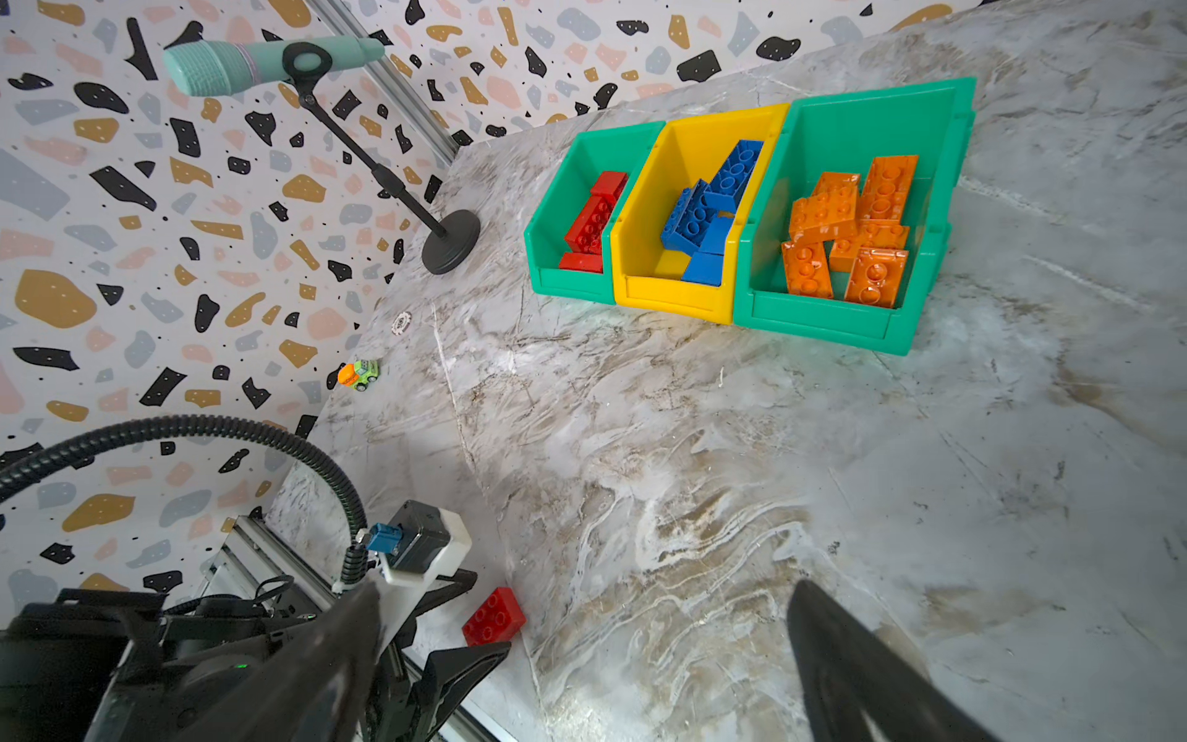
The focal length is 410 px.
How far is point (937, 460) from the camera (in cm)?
27.1
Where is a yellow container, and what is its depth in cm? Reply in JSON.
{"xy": [694, 145], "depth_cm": 42.7}
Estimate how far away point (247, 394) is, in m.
0.653
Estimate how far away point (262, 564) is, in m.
0.576
